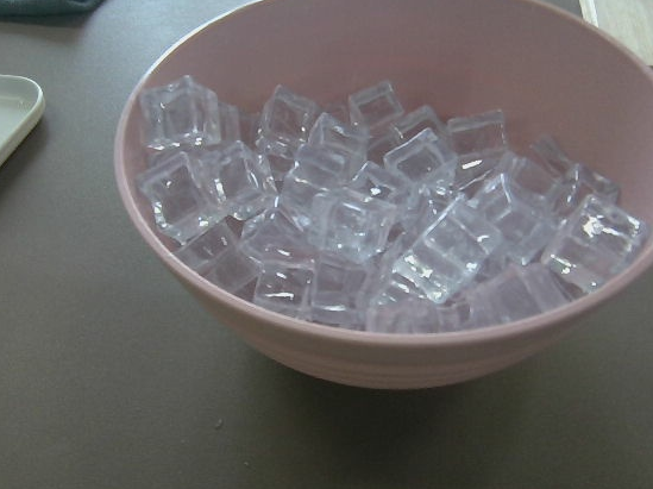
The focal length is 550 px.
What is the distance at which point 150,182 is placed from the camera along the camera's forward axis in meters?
0.185

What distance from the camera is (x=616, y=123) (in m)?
0.221

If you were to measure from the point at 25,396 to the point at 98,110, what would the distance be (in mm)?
206

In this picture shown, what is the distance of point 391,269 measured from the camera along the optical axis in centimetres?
17.8

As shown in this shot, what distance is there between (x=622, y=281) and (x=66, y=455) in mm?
213

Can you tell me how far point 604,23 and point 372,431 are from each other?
1.067ft

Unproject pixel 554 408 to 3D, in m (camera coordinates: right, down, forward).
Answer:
(0.094, 0.068, 0.228)

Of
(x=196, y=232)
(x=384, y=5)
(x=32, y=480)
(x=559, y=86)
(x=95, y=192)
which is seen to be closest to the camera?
(x=196, y=232)

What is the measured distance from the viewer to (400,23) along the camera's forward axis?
26.9cm

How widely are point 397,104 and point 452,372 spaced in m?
0.149

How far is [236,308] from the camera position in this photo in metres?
0.146

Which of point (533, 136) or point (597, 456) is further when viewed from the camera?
point (533, 136)

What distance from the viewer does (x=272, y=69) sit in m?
0.263

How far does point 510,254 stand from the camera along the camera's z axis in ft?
0.589

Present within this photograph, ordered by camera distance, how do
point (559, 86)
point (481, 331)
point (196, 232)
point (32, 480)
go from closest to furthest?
1. point (481, 331)
2. point (196, 232)
3. point (32, 480)
4. point (559, 86)

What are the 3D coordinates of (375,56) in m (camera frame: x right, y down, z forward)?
(0.024, -0.092, 0.275)

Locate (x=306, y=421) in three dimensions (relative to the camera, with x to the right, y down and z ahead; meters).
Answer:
(-0.008, 0.073, 0.227)

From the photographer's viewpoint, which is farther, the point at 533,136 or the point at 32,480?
the point at 533,136

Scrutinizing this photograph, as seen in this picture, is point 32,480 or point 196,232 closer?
point 196,232

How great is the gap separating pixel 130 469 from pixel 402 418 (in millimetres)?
112

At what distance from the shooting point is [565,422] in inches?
8.82

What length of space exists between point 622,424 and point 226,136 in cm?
19.8

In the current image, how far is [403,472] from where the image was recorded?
0.213 m
